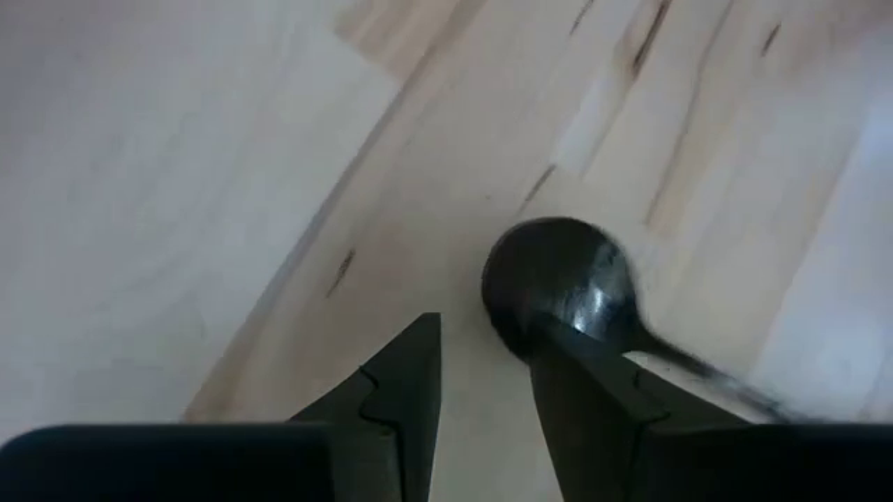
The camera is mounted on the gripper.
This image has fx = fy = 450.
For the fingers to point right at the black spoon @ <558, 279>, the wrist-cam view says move up.
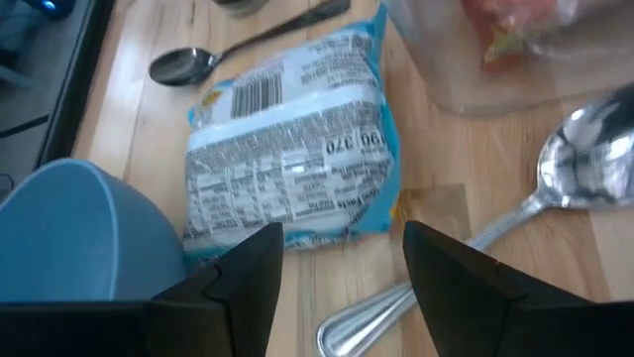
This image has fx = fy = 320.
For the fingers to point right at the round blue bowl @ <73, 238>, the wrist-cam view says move down.
